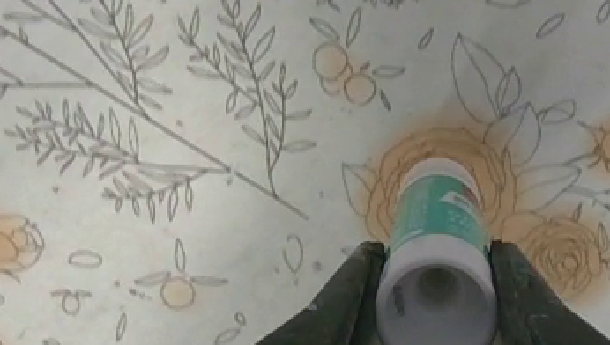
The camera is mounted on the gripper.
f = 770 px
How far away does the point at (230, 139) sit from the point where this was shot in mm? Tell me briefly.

About 206 mm.

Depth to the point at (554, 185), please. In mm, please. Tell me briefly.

Close to 208 mm.

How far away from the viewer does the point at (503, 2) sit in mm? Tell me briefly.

Approximately 193 mm.

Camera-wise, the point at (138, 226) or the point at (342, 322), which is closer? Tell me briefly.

The point at (342, 322), it seems.

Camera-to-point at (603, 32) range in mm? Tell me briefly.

Roughly 195 mm from the viewpoint.

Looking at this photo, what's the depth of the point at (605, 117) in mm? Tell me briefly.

202 mm from the camera.

